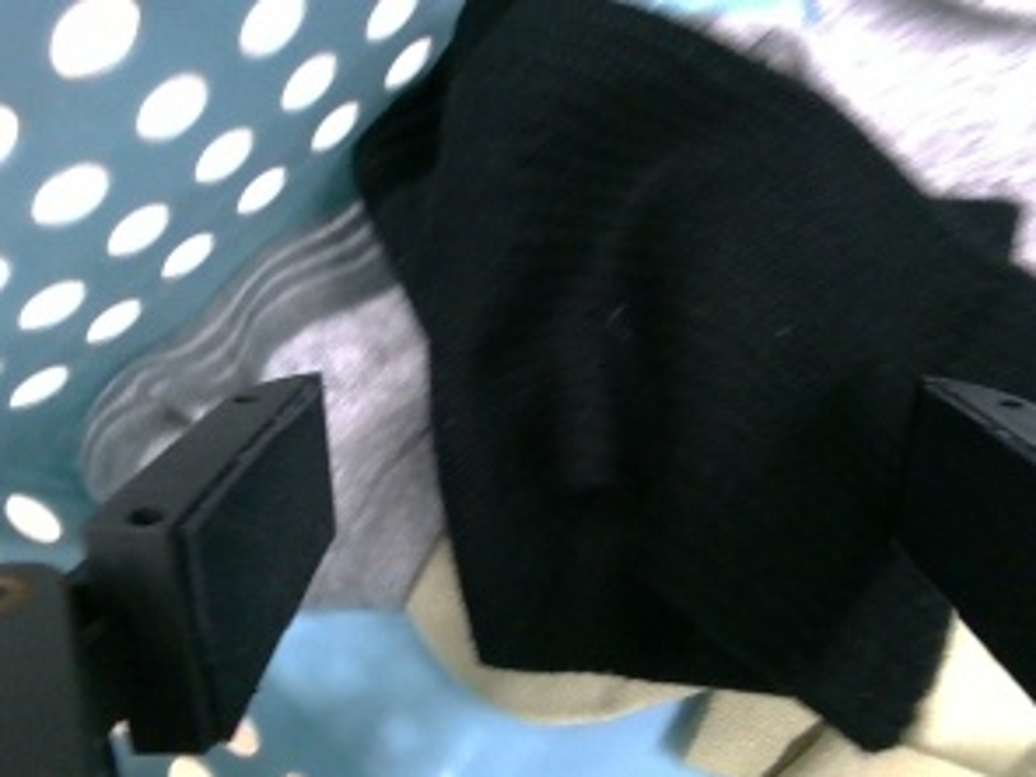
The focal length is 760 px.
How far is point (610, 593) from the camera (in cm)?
10.4
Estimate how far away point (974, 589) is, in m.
0.08
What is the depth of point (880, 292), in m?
0.11
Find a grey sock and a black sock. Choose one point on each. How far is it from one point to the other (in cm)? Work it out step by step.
Grey sock: pixel (348, 404), depth ~ 11.6 cm
Black sock: pixel (698, 351), depth ~ 9.9 cm
Gap across the image ~ 5.1 cm
Depth gap = 11.6 - 9.9 = 1.7 cm
Distance = sqrt(gap across the image**2 + depth gap**2) = sqrt(5.1**2 + 1.7**2) = 5.4 cm
